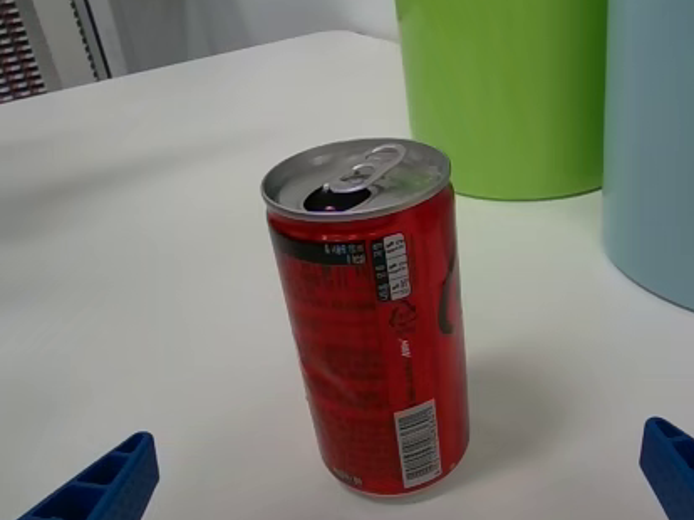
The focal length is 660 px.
is the can @ [371, 312] thinner than 80 millimetres across
Yes
The can @ [371, 312] length? Give it in millimetres. No need to be exact.
Approximately 110 millimetres
How far is the can @ [371, 312] from where the picture was taken? Give it in millimetres. No need to be exact.
Approximately 171 millimetres
